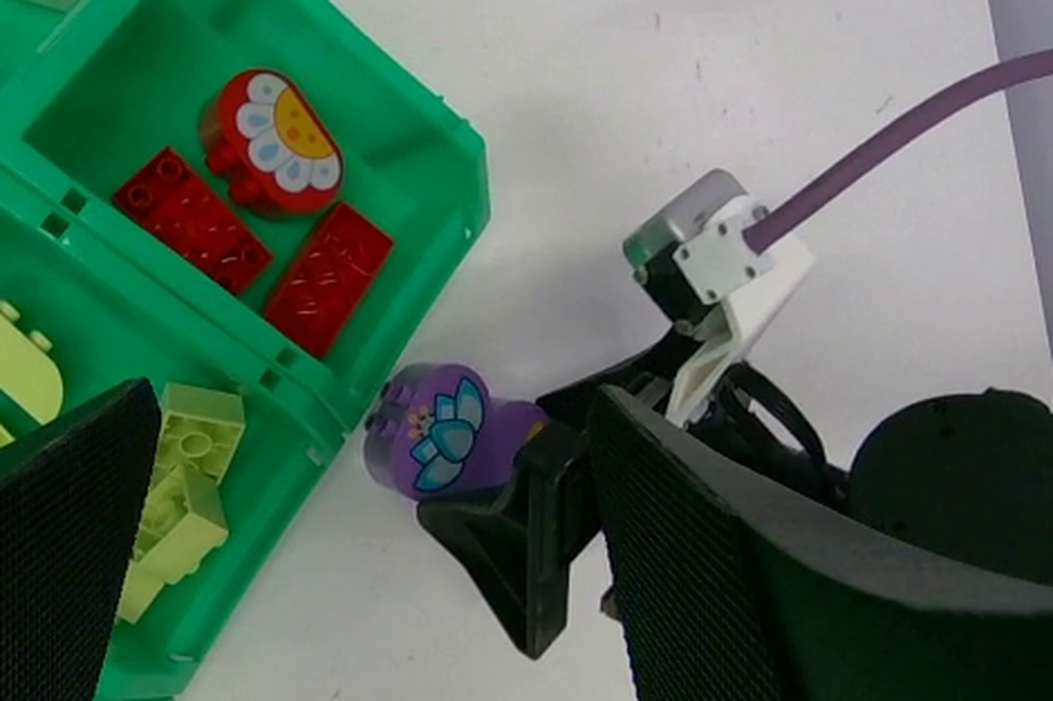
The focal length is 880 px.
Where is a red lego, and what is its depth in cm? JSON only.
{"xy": [310, 303], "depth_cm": 37.2}
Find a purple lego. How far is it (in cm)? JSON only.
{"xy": [440, 437], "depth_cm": 38.8}
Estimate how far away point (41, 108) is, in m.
0.280
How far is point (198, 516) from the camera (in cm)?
32.8
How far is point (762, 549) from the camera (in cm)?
8.1
